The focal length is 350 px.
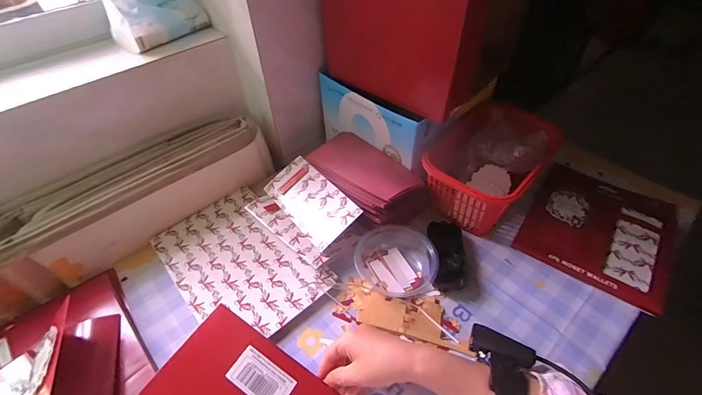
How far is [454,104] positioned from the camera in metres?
0.48

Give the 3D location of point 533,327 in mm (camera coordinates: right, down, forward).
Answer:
(242, 173, 468)

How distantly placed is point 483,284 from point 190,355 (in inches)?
15.60

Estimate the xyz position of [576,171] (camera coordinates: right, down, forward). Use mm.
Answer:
(420, -49, 659)

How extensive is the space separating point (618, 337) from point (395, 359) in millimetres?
316

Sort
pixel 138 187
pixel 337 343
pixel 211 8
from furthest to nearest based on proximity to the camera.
1. pixel 211 8
2. pixel 138 187
3. pixel 337 343

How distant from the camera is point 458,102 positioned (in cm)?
47.9

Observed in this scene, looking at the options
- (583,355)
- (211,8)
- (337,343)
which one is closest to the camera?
(337,343)

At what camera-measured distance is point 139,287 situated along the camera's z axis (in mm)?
527

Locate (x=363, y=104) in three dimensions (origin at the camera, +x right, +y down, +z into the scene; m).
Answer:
(0.020, -0.149, 0.569)

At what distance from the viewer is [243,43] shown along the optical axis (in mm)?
550

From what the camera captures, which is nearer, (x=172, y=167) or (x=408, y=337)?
(x=408, y=337)

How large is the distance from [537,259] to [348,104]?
387mm

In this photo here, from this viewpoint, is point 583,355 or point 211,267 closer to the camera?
point 583,355

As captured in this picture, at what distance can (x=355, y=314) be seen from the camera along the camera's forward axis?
0.49 metres

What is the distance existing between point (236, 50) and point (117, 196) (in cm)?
29.3

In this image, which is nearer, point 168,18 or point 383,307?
point 383,307

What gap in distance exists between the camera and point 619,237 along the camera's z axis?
0.55 m

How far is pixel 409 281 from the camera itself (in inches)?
19.82

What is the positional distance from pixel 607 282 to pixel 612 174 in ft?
0.87

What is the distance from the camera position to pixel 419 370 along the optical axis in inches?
14.14

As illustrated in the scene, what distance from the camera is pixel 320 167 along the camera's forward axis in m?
0.58

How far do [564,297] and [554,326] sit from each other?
0.05 metres
